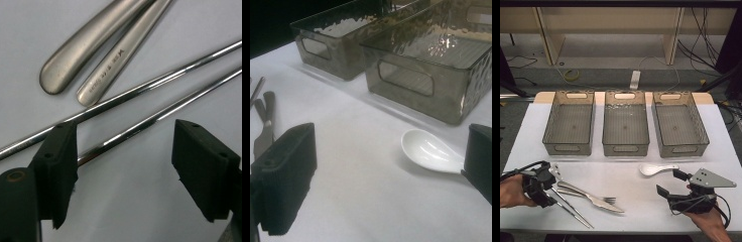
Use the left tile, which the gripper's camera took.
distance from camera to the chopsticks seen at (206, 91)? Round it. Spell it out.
Thirteen centimetres.
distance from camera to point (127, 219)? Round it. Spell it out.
Fourteen centimetres.
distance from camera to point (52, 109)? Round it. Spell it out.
Thirteen centimetres.
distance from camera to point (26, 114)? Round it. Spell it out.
Thirteen centimetres.
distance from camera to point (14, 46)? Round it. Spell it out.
Twelve centimetres.
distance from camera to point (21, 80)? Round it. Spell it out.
Thirteen centimetres.
